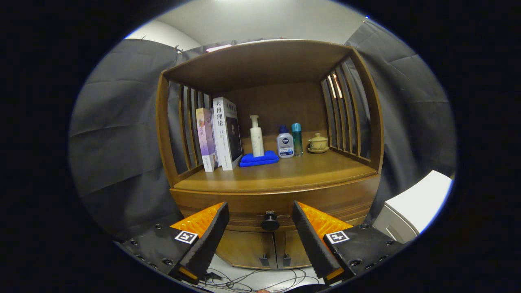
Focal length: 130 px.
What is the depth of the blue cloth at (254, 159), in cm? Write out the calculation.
Real span ≈ 12.4 cm
Edges: (241, 161), (277, 156)
Apparent span = √((277 − 241)² + (161 − 156)²) = 36 px
Distance = focal length × real span / apparent span = 130 × 12.4 / 36 = 44.8 cm
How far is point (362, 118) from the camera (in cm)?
83.6
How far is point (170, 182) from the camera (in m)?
0.289
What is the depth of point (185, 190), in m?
0.282
